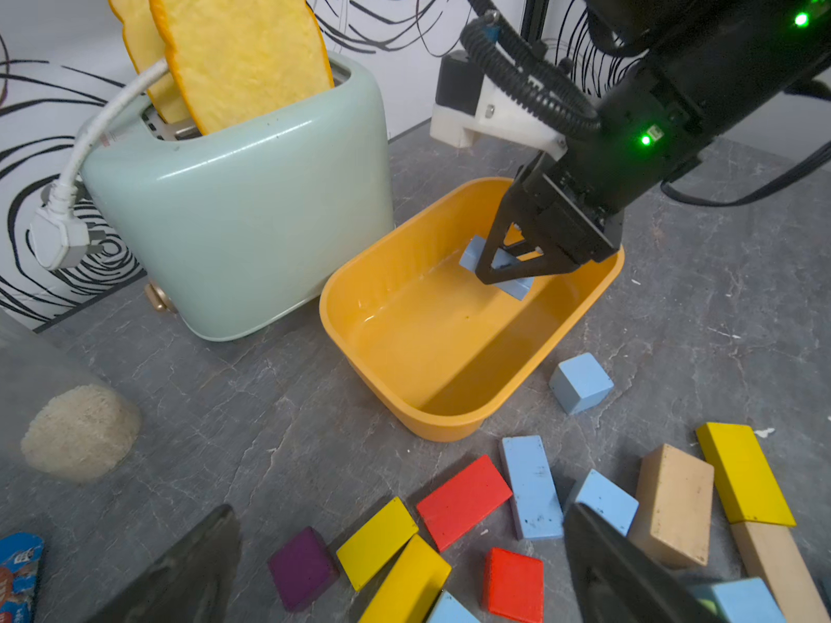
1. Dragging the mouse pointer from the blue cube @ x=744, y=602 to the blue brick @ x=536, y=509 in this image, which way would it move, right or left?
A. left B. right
A
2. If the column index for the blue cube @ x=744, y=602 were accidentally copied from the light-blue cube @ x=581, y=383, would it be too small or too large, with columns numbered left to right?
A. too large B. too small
B
